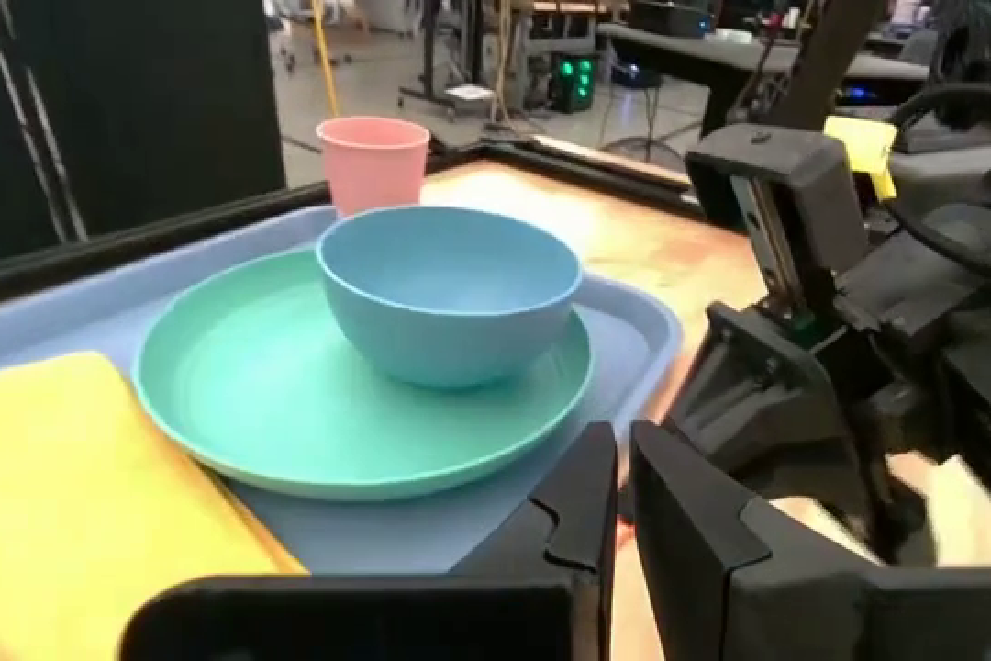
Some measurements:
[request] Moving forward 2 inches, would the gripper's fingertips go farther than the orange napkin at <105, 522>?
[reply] no
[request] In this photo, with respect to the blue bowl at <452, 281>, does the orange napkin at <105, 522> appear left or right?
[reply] left
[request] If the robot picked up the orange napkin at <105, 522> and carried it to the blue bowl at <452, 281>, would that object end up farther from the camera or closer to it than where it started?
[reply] farther
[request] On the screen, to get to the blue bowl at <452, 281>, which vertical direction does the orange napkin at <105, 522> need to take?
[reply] up
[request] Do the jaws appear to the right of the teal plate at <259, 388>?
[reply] yes
